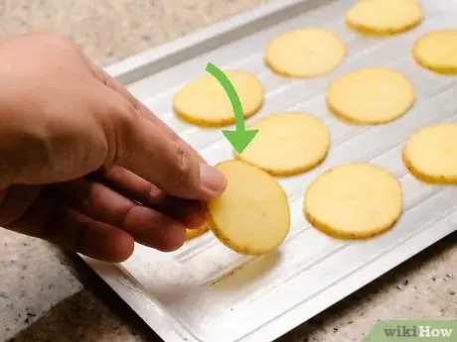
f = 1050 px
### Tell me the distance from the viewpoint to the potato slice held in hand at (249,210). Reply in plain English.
Depth: 544mm.

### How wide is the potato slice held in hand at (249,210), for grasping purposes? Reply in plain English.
Probably around 50mm.

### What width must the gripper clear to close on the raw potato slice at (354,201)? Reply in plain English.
54mm, roughly.

